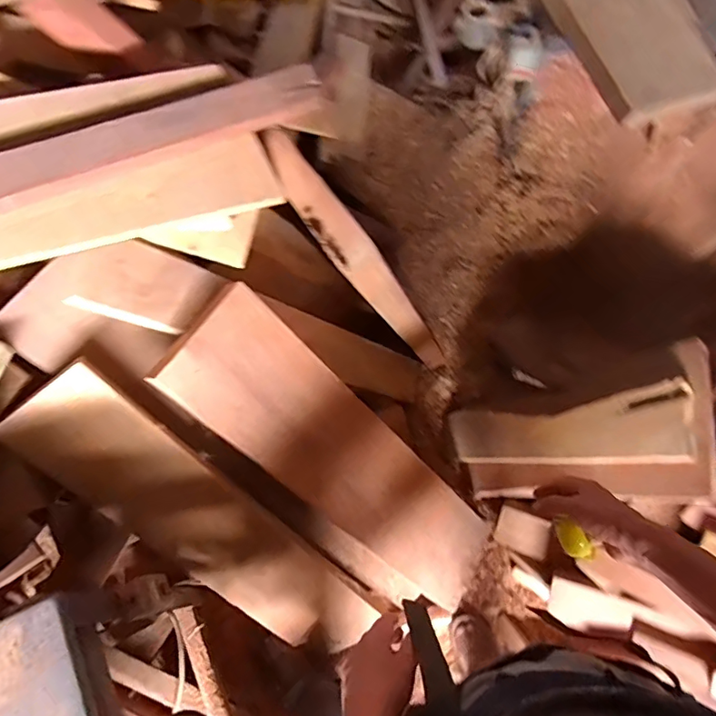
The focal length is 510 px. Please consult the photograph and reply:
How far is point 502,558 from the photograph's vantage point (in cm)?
124.7

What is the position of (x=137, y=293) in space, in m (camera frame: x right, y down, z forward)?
(-0.360, -0.105, 0.846)

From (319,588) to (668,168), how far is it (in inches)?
52.27

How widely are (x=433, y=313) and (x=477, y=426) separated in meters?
0.380

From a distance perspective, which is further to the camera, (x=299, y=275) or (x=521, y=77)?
(x=521, y=77)

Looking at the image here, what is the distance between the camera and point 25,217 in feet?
2.339

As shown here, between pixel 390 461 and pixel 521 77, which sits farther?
pixel 521 77

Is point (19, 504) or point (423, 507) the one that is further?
point (423, 507)

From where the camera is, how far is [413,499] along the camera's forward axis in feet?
3.626

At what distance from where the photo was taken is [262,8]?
4.681 feet

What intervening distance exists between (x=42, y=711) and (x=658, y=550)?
0.694 metres

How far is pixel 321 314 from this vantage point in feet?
4.050

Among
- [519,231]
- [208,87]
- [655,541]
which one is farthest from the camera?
[519,231]

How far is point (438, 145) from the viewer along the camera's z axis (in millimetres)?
1622

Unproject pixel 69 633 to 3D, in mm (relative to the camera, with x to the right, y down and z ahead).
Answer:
(-339, 325, 599)

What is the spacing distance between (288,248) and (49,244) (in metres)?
0.485

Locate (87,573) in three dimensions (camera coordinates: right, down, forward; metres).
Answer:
(-0.639, 0.512, 1.208)

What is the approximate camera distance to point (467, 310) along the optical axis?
1.470 metres

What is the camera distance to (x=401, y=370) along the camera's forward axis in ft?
4.490

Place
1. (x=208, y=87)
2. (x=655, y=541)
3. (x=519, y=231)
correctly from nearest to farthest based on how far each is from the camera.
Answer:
1. (x=655, y=541)
2. (x=208, y=87)
3. (x=519, y=231)

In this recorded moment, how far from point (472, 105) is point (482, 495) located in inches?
48.26

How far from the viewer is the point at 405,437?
1.234 m

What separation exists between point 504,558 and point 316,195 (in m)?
0.974
